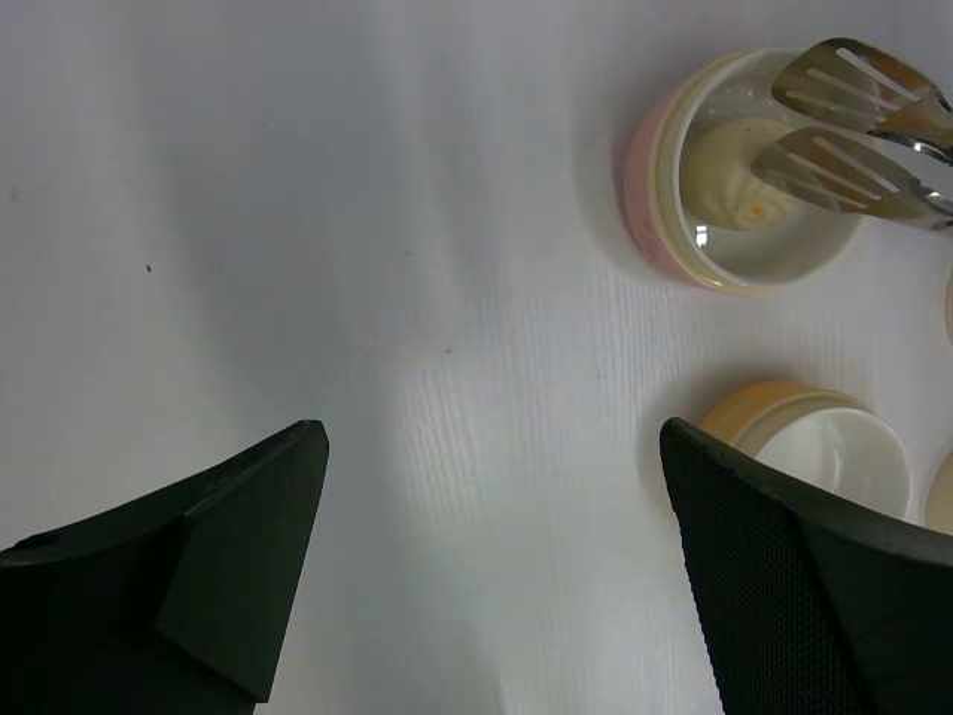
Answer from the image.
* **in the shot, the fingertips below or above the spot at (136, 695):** Above
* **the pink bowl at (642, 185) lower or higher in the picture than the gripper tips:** Higher
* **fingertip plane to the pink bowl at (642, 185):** 0.165 meters
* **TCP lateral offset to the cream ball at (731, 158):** Right 0.115 meters
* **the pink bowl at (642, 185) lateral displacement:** Right 0.074 meters
